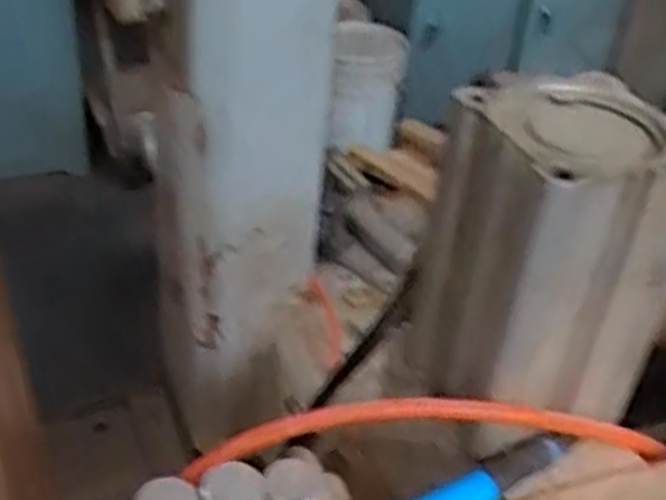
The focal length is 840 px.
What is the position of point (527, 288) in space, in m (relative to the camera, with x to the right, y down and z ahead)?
(0.061, 0.012, 0.273)

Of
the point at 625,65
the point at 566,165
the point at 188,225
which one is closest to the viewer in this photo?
the point at 566,165

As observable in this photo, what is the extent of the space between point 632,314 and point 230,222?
60.8cm

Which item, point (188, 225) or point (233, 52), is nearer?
point (233, 52)

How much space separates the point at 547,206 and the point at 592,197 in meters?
0.014

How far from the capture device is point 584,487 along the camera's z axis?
314 mm

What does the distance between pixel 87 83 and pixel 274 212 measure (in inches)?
83.30

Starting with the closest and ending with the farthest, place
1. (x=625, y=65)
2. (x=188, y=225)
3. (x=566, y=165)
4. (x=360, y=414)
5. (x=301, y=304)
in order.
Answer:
(x=566, y=165) → (x=360, y=414) → (x=188, y=225) → (x=301, y=304) → (x=625, y=65)

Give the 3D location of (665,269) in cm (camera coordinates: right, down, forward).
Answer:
(11.0, 0.7, 29.0)

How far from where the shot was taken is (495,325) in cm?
29.0

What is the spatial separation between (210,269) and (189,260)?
0.088 feet

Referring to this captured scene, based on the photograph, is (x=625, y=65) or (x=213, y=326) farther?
(x=625, y=65)

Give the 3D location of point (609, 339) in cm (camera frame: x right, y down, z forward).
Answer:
(9.6, 3.1, 30.3)

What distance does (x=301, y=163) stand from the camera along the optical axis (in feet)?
2.737

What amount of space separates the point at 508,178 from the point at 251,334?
2.453 ft

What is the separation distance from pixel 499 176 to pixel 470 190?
22 mm

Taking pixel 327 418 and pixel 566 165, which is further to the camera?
pixel 327 418

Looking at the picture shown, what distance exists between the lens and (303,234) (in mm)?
908

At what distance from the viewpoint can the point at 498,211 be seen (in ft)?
0.918

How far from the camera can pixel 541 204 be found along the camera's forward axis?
0.254 metres

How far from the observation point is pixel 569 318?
0.289 metres

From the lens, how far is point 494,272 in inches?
11.37

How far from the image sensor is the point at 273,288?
0.953 metres
